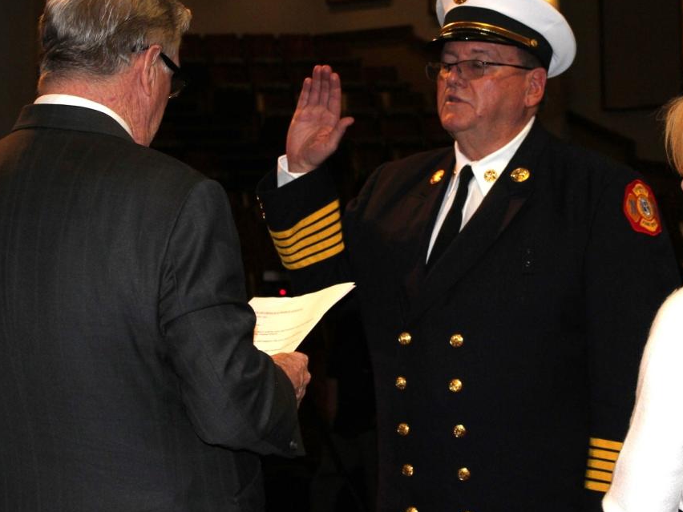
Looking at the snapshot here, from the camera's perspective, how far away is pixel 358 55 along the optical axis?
13060 millimetres

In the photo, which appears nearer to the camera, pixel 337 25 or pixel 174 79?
pixel 174 79

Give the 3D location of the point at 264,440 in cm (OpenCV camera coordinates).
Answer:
(-11, 26, 151)

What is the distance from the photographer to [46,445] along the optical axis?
57.7 inches

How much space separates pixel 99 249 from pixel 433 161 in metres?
0.97

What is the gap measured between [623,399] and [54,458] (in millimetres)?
947

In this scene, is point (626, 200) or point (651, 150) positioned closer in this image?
point (626, 200)

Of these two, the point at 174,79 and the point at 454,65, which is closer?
the point at 174,79

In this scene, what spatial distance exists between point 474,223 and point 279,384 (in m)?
0.60

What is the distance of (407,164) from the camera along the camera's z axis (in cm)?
223

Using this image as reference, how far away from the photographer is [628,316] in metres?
1.81

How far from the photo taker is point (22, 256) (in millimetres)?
1433

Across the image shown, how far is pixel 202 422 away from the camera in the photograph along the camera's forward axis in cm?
144

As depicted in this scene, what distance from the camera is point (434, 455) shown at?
193 centimetres

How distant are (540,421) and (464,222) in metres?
0.41

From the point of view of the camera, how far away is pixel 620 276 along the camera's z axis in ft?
6.02

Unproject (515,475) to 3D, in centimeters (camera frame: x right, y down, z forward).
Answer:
(31, 40, 188)

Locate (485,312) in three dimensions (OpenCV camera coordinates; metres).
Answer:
(0.26, 0.10, 1.91)

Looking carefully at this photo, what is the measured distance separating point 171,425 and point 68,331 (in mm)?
192

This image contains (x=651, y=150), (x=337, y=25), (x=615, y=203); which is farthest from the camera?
(x=337, y=25)

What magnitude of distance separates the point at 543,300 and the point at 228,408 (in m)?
0.70

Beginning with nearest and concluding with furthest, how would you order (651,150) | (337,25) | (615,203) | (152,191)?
(152,191) < (615,203) < (651,150) < (337,25)

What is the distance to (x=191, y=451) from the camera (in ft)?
4.87
